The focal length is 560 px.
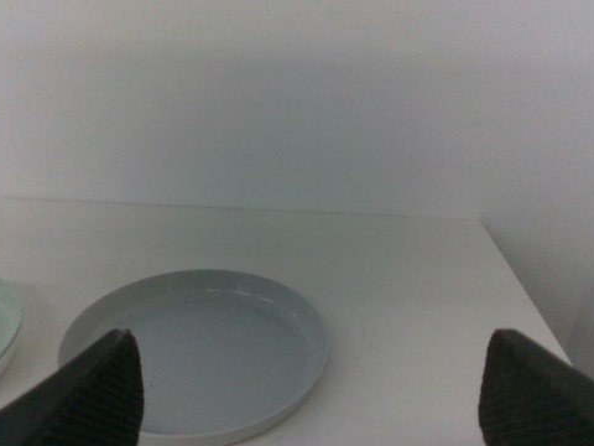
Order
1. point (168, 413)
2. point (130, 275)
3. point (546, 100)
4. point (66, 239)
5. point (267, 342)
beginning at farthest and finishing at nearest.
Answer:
point (546, 100), point (66, 239), point (130, 275), point (267, 342), point (168, 413)

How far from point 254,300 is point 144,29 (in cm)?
31.0

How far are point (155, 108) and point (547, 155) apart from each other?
1.430ft

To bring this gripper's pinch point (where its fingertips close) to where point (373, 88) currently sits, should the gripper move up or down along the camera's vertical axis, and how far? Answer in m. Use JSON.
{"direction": "up", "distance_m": 0.176}

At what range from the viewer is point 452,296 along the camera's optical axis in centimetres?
50.6

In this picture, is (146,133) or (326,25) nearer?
(326,25)

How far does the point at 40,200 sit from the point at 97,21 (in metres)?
0.221

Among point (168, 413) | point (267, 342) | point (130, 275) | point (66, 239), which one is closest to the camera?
point (168, 413)

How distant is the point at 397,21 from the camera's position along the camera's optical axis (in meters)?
0.572

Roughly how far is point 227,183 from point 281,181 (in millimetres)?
63

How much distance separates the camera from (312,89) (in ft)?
1.969

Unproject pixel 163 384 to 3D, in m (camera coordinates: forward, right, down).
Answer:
(0.370, -0.089, 0.108)

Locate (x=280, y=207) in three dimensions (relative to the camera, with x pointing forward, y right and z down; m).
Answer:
(0.660, -0.020, -0.018)

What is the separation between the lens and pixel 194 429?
33.6 centimetres

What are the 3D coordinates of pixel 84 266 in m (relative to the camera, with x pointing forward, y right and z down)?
(0.516, -0.198, 0.041)

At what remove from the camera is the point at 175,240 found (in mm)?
576

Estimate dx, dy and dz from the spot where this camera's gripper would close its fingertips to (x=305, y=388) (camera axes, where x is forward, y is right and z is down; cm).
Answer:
(24.3, 0.2, 7.4)

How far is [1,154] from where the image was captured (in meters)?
0.633

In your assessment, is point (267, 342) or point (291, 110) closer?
point (267, 342)

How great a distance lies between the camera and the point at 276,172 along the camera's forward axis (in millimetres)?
641

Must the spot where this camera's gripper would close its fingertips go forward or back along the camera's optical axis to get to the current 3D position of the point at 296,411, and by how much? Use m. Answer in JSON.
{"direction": "forward", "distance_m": 0.241}

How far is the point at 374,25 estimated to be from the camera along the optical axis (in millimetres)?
573

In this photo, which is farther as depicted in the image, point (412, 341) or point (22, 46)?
point (22, 46)

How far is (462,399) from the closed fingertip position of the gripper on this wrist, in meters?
0.298

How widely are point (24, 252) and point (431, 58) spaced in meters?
0.453

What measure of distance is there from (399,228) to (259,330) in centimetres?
26.3

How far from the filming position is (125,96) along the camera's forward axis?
1.980 feet
